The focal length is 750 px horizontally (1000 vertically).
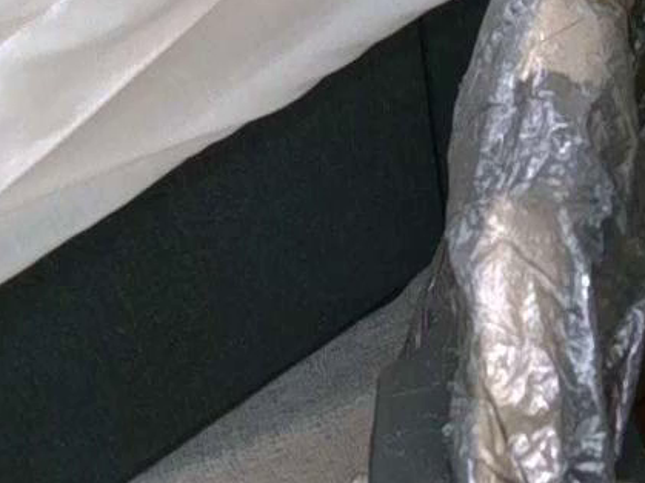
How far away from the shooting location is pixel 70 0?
0.742ft

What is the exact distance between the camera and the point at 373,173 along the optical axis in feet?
1.291

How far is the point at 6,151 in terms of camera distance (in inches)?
10.07

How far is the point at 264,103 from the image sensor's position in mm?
338

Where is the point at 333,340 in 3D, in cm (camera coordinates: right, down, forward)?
(0.8, 4.4, 44.7)

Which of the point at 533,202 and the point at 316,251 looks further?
the point at 316,251

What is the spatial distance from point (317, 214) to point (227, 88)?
0.090m

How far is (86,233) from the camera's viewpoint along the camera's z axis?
0.348m

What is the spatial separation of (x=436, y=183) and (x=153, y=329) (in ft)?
0.528

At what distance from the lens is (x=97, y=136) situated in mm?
294

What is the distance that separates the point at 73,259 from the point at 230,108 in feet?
0.292

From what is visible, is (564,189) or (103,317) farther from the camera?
(103,317)

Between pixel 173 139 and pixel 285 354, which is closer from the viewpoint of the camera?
pixel 173 139

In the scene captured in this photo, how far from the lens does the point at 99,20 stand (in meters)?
0.237

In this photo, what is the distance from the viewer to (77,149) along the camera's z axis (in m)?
0.292

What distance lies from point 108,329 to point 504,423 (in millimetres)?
310

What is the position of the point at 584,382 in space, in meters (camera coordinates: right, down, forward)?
(0.036, 0.014, 0.099)

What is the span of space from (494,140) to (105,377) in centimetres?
32.0

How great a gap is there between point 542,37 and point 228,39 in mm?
199

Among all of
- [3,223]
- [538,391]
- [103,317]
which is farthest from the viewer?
[103,317]

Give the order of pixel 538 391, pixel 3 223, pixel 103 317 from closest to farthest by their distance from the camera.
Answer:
pixel 538 391 < pixel 3 223 < pixel 103 317

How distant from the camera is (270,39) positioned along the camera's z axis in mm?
314

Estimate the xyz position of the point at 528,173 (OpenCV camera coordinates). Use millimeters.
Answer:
(31, -8, 109)
